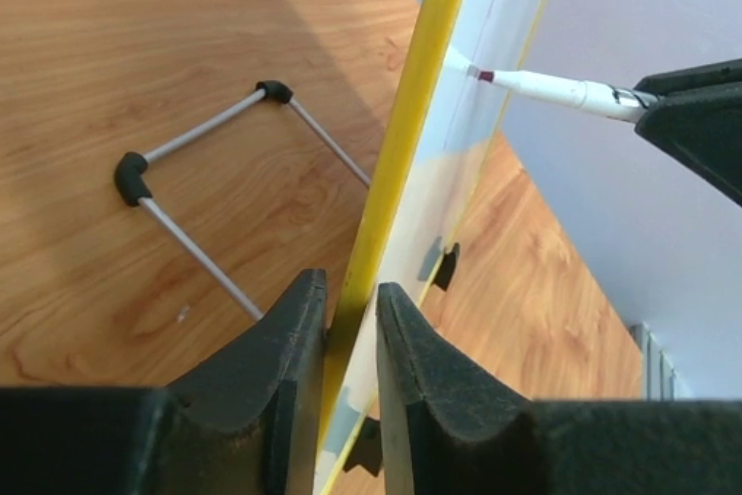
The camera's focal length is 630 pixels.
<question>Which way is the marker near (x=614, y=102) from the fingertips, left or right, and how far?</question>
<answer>Right by 80 mm.</answer>
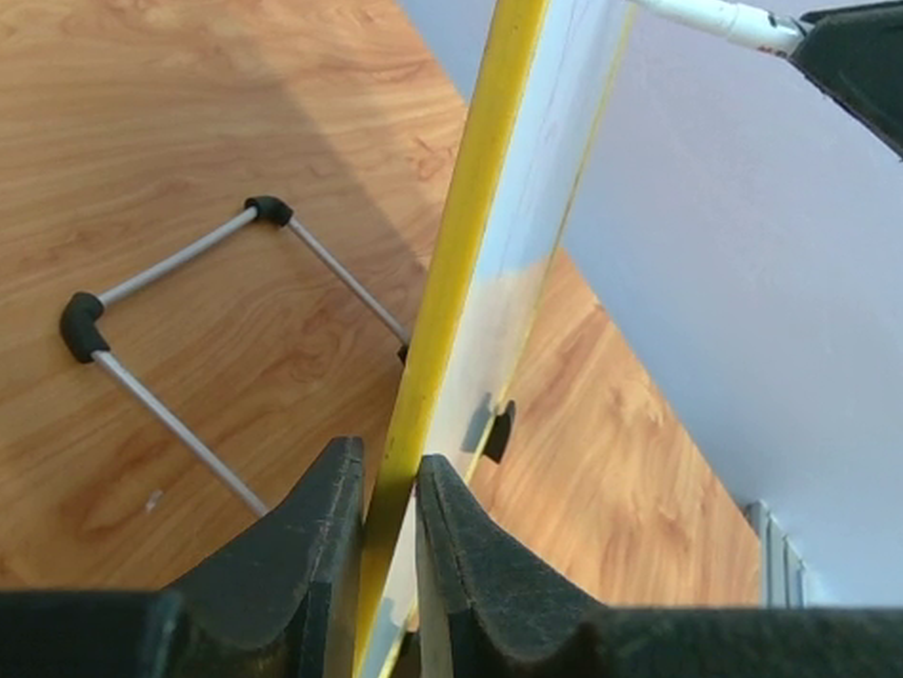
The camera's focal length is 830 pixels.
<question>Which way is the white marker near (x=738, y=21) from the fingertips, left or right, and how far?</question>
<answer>Right by 90 mm.</answer>
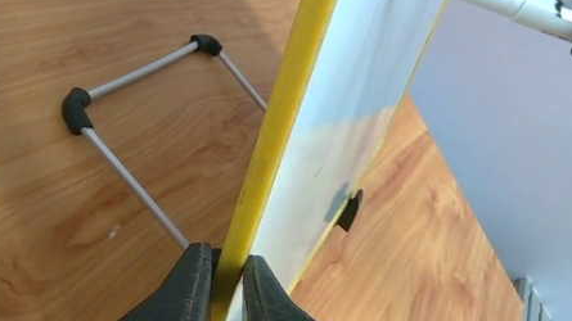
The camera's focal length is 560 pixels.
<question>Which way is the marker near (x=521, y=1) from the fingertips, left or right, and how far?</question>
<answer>Right by 78 mm.</answer>
